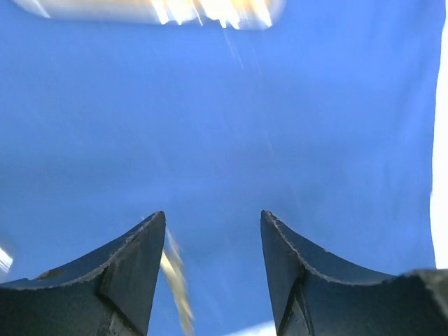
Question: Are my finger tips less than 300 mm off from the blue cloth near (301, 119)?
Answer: yes

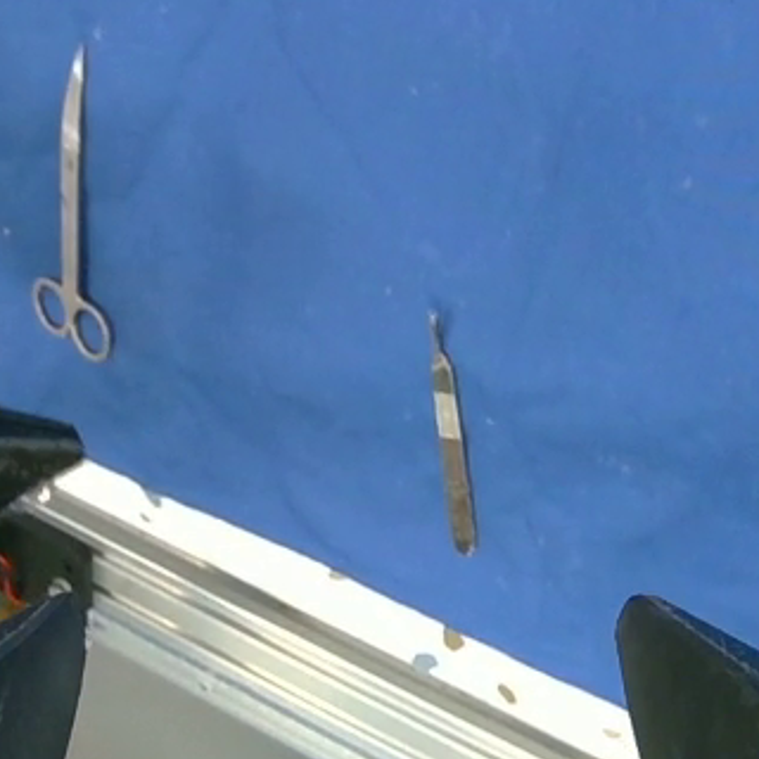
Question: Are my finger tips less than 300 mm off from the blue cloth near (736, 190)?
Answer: yes

